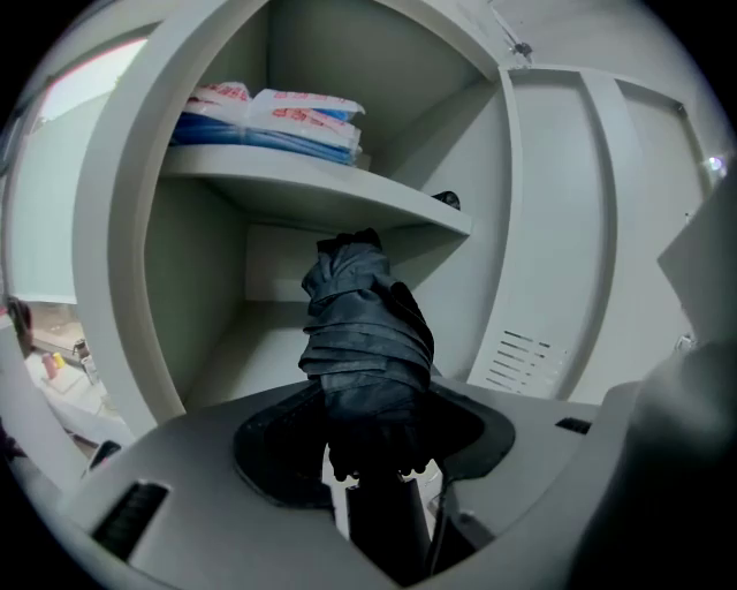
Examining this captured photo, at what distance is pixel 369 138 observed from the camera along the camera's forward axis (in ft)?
1.074

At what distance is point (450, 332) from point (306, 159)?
0.228m

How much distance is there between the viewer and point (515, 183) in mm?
111

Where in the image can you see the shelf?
(310, 196)

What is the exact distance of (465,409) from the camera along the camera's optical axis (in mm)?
64

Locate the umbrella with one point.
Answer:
(362, 345)

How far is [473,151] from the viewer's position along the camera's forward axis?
6.25 inches

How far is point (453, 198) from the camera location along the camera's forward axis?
0.572ft

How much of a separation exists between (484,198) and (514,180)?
4.8 cm

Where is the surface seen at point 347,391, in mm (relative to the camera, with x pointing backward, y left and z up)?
(-94, 13, -57)

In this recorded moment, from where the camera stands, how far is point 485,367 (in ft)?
0.477

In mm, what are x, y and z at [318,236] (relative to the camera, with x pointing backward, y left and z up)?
(-451, 140, 157)

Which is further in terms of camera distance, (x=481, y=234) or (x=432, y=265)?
(x=432, y=265)

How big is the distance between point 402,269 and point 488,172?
0.195 meters

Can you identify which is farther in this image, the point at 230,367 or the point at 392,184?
the point at 230,367

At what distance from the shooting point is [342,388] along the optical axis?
94mm

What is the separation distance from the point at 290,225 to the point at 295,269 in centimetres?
11.5

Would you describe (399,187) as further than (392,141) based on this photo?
No

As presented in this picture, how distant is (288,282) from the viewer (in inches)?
17.49
